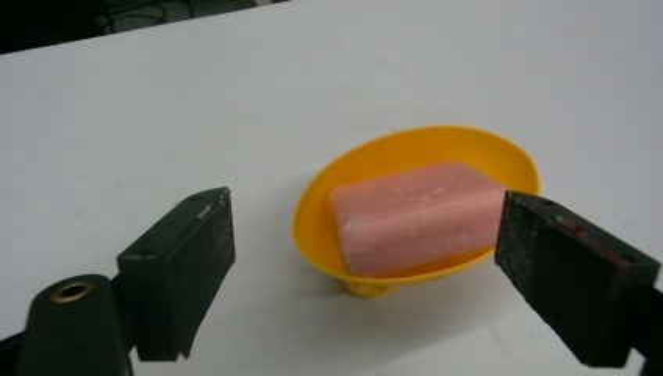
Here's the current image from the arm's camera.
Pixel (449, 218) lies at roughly 14 centimeters from the camera.
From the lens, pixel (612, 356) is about 7 centimeters away.
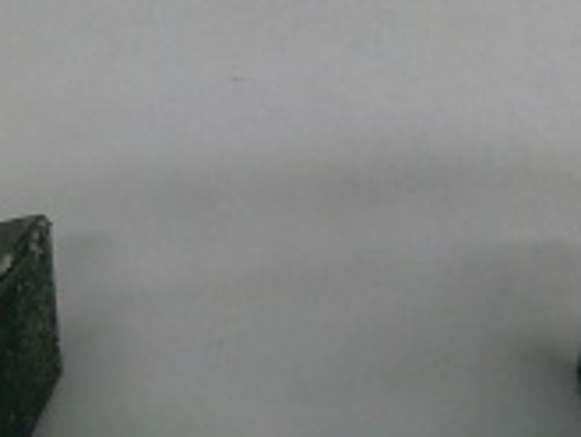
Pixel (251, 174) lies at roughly 12 centimeters from the camera.
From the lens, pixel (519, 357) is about 11 centimeters away.
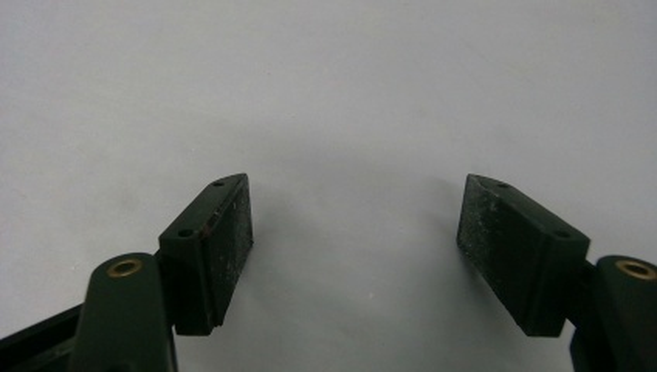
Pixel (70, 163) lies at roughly 16 centimeters from the camera.
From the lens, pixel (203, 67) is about 18 centimeters away.
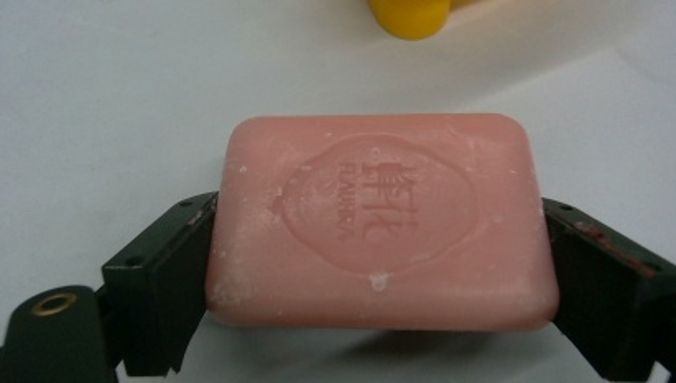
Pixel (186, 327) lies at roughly 7 centimeters from the camera.
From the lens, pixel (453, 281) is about 7 centimeters away.
